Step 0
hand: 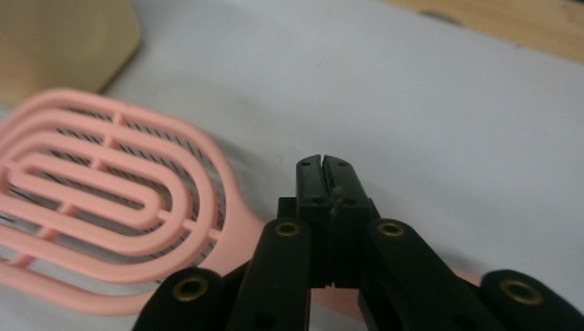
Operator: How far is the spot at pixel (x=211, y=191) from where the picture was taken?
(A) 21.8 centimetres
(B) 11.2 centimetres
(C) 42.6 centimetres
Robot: B
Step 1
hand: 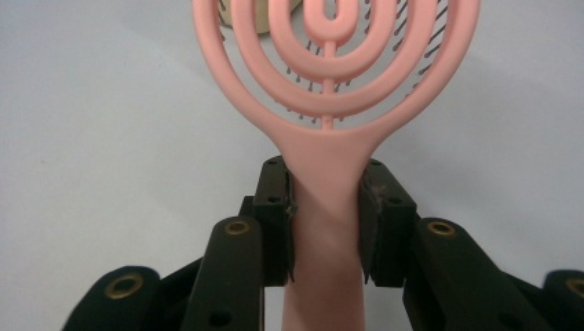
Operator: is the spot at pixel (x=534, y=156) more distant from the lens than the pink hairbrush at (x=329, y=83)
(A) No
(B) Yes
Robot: B
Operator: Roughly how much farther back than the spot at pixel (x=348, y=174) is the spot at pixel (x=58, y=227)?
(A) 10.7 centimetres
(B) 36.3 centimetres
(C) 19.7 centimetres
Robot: A
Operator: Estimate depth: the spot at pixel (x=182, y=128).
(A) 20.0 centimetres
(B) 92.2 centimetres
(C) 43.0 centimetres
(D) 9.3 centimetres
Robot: A
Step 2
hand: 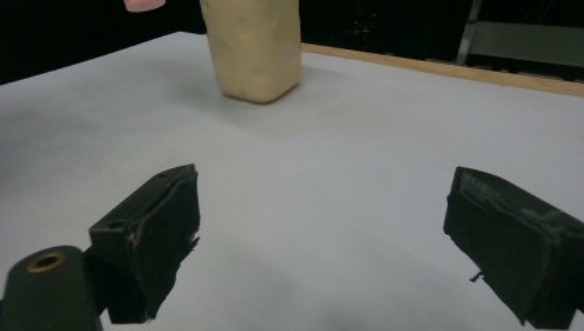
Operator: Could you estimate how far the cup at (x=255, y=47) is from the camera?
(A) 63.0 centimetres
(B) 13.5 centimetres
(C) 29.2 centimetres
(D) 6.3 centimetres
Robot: C
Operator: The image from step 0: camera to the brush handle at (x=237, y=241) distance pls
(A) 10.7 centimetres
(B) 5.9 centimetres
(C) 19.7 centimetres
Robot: A
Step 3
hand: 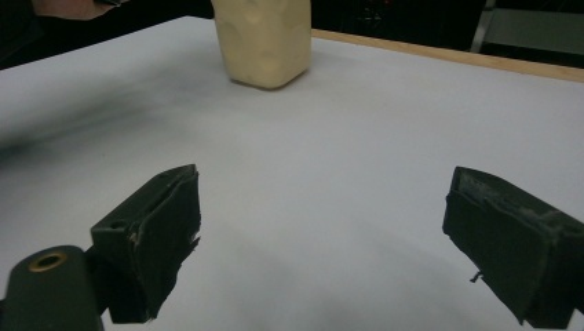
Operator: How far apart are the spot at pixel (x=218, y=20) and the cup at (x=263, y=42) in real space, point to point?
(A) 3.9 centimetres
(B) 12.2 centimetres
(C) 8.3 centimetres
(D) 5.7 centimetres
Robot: D
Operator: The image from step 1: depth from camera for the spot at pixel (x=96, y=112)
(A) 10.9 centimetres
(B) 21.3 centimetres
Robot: B
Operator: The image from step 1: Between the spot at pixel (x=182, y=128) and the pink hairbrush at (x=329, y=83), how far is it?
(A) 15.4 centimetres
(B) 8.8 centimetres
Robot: A
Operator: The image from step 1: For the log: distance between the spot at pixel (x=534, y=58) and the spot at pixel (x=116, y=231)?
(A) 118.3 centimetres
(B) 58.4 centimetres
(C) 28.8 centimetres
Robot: C
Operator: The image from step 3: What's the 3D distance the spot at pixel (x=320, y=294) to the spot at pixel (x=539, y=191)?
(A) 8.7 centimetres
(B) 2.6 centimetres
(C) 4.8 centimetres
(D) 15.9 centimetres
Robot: D
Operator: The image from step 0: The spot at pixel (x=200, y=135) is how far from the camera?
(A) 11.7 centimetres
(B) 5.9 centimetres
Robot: A
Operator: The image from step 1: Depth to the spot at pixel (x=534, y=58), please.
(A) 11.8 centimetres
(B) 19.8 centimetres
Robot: B
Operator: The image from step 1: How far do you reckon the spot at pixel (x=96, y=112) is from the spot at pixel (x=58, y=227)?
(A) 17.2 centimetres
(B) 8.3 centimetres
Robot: B
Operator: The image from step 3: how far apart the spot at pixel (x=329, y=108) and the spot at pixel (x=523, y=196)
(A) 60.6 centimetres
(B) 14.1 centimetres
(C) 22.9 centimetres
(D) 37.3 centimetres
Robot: C
